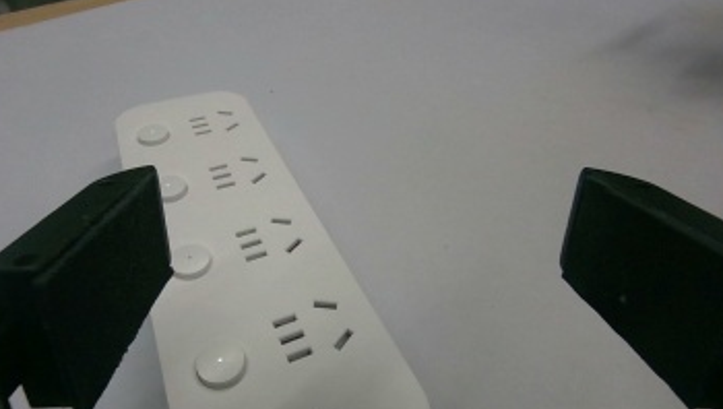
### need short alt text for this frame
A wrist-camera view of a white power strip on a pale surface, with two dark gripper fingers at the sides.

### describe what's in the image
A white multi-outlet unit with a row of round buttons lies on a pale surface, dark gripper fingers show at the left and right edges, and there's a blurry dark patch at the upper right.

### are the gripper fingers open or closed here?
The gripper fingers are open, with a wide gap between them.

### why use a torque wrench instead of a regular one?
It lets you tighten a fastener to a set torque, so it's neither too loose nor overtightened.

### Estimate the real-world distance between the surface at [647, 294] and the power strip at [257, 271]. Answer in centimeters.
11.7

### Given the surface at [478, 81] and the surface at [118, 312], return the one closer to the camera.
surface at [118, 312]

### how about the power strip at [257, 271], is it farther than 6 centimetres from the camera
Yep.

